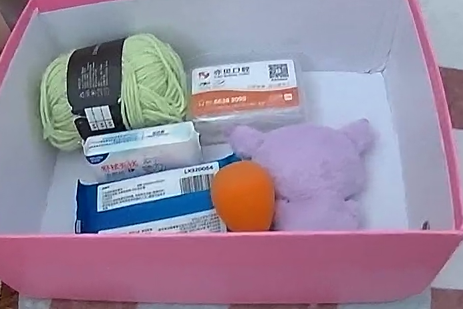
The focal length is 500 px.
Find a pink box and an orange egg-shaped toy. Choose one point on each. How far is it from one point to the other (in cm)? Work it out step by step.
Pink box: pixel (354, 34), depth ≈ 36.7 cm
Orange egg-shaped toy: pixel (243, 188), depth ≈ 30.7 cm
Offset across the image ≈ 15.1 cm
Depth offset = 36.7 - 30.7 = 6.0 cm
Distance = √(offset across the image² + depth offset²) = √(15.1² + 6.0²) = 16.2 cm
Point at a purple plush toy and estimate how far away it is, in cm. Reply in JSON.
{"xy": [313, 164], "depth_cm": 32.6}
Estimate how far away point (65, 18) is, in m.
0.343
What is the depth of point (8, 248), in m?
0.249
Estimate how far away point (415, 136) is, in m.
0.324
